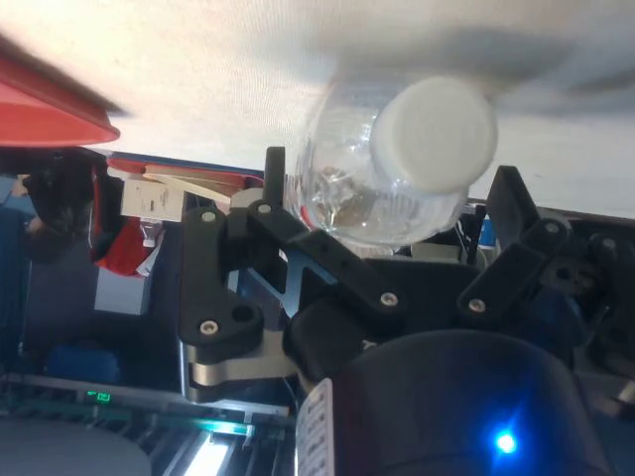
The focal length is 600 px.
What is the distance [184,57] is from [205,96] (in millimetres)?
75

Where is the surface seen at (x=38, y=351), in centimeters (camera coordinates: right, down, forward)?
(-209.9, 76.7, 454.1)

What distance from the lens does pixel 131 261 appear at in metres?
2.67

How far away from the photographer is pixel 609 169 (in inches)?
15.12

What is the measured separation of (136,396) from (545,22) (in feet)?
14.86

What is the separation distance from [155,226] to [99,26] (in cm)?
157.3

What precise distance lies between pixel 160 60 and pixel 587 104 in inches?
6.77

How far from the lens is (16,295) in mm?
4468

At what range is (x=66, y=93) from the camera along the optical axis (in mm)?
319

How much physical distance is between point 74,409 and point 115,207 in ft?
7.42

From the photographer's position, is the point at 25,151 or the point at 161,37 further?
the point at 25,151

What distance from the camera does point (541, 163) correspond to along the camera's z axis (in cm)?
39.7

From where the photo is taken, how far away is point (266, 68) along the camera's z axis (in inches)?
9.47

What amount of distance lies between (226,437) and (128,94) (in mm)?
4227

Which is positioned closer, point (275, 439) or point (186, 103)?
point (186, 103)

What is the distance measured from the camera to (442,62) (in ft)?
0.67

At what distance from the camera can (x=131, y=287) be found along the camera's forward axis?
464.5 centimetres

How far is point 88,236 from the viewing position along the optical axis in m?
2.87

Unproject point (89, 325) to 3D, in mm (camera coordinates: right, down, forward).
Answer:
(-1730, 580, 4574)

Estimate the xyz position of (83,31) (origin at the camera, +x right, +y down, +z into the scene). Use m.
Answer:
(-0.085, -0.079, 0.221)

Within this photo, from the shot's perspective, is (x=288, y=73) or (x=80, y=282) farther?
(x=80, y=282)

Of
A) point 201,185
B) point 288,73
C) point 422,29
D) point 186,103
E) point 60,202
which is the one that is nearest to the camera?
point 422,29

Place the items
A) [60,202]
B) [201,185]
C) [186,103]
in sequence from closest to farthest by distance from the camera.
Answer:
[186,103] < [201,185] < [60,202]
